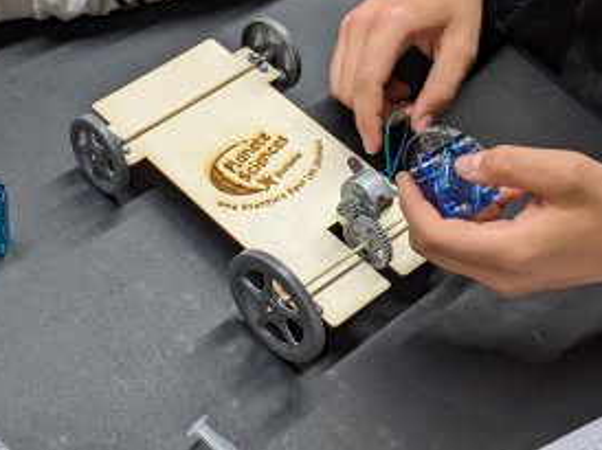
Which would need a longer box to fit in, the toy car wooden chassis or the black rubber wheel at pixel [277, 306]?
the toy car wooden chassis
In this image, is the blue transparent container at pixel [442, 172] narrower than 9 centimetres? (Y/N)
Y
how wide the toy car wooden chassis is? Give it in cm. A rough figure will do. Spell it out.
eight centimetres
How far into the scene is the blue transparent container at pixel [442, 172], counting from the camera? Give it in cm. A rough figure will do. Spell it out.
sixty-nine centimetres
